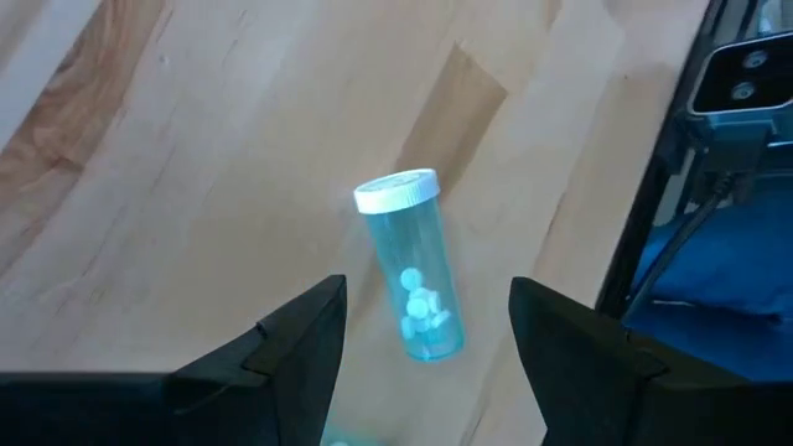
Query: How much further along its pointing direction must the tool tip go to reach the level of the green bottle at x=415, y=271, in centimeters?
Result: Roughly 3.4 cm ahead of the tips.
